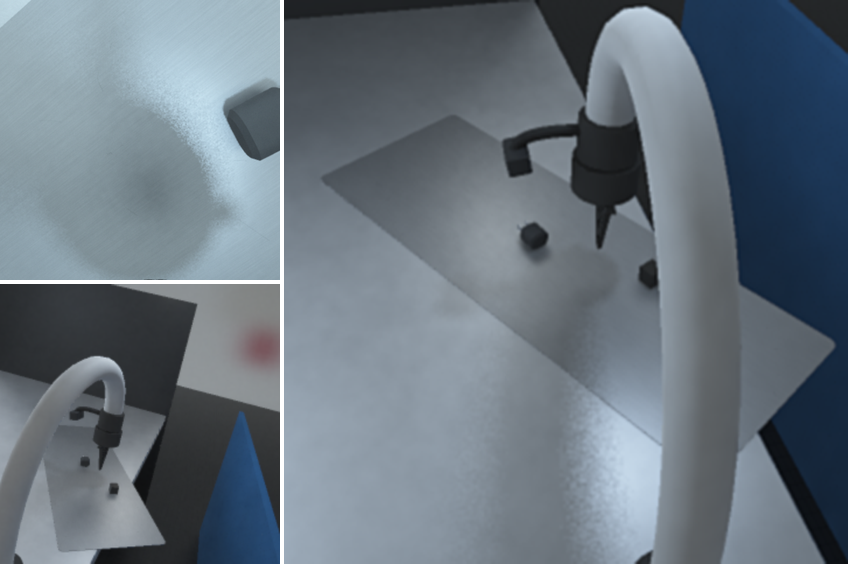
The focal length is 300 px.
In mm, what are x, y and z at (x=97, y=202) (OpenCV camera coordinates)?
(-25, 36, 176)

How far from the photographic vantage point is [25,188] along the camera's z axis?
0.174 m

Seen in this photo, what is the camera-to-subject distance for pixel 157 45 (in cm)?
15.9

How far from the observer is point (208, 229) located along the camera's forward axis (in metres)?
0.178

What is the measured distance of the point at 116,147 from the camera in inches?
6.66

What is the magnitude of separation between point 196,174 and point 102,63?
8.0 cm

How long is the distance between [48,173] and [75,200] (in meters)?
0.022

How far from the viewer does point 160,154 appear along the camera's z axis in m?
0.170

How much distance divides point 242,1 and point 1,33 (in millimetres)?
126

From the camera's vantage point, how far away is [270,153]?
0.483ft

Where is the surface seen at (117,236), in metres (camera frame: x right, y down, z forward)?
(-0.013, 0.056, 0.180)

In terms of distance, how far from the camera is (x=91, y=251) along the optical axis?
0.596ft

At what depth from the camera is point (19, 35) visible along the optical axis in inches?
6.22

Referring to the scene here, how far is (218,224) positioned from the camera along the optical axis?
17.8cm

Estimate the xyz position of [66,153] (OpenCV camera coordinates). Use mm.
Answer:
(-42, 8, 170)

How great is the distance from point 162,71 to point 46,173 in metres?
0.087
